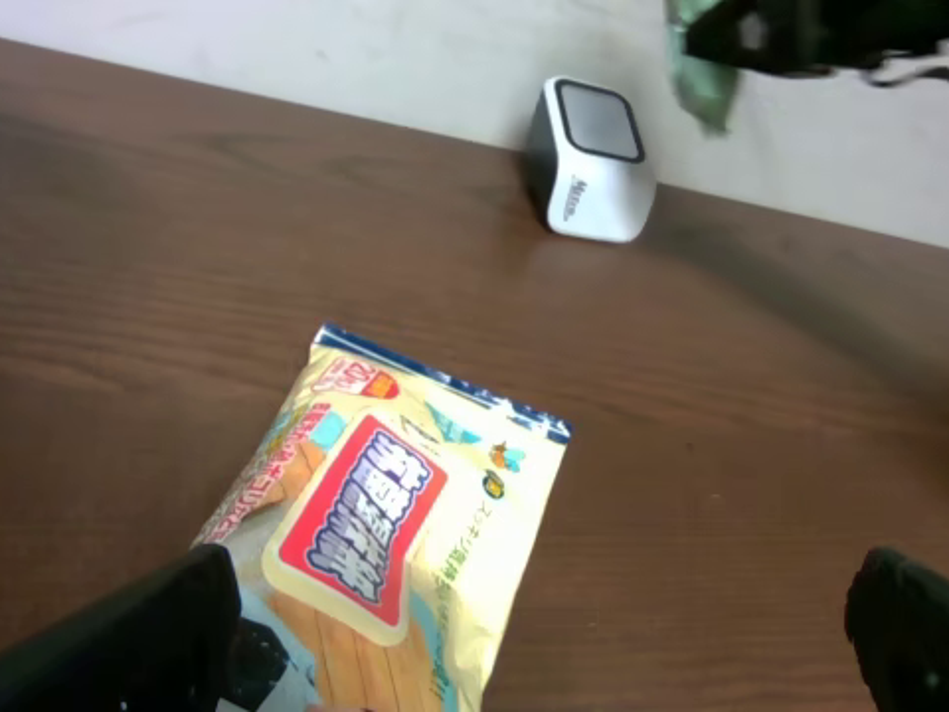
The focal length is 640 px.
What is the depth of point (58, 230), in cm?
34.2
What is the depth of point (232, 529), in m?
0.19
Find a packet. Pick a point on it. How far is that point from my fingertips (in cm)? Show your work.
Where the fingertips would meet: at (534, 585), depth: about 9.5 cm
Packet: at (374, 521), depth: about 22.2 cm
Ahead = object depth - fingertip depth = 22.2 - 9.5 = 12.7 cm
Right of the fingertips: about -5.6 cm
Down from the fingertips: about 2.2 cm
Straight-line distance = sqrt(ahead^2 + right^2 + down^2) = sqrt(12.7^2 + (-5.6)^2 + 2.2^2) = 14.1 cm
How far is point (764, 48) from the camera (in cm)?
34.7
